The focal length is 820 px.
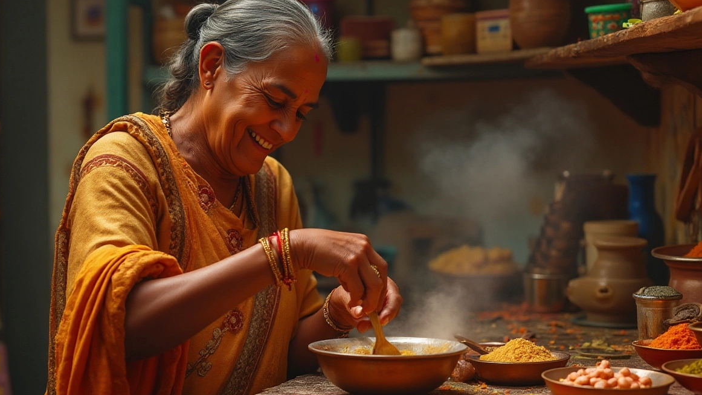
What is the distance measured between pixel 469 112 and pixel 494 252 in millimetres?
1036

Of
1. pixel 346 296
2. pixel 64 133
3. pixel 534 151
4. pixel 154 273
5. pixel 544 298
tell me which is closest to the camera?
pixel 154 273

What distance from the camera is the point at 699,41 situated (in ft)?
6.59

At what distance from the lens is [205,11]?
7.85 feet

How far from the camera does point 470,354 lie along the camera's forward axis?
225cm

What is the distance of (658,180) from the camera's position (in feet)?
13.6

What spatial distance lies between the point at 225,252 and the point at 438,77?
93.0 inches

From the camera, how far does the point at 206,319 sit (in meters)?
1.80

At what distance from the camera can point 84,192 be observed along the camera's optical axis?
6.37 feet

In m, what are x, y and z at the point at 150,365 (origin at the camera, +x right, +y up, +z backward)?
(-0.47, -0.39, -1.91)

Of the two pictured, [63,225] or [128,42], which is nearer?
[63,225]

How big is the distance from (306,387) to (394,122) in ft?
10.7

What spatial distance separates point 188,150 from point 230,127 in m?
0.16

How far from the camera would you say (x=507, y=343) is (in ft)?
7.09

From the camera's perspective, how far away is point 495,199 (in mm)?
4864

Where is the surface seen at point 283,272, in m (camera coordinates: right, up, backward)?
(-0.15, -0.17, -1.81)

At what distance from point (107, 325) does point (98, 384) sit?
0.14 meters

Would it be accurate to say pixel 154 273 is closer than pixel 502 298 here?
Yes

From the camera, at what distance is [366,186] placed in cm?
517

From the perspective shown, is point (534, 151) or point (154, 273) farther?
point (534, 151)

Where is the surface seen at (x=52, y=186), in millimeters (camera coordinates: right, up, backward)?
(-2101, 79, -5777)

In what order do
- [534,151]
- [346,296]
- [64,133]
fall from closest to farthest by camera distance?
[346,296]
[534,151]
[64,133]

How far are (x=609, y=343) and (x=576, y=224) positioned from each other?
122 centimetres
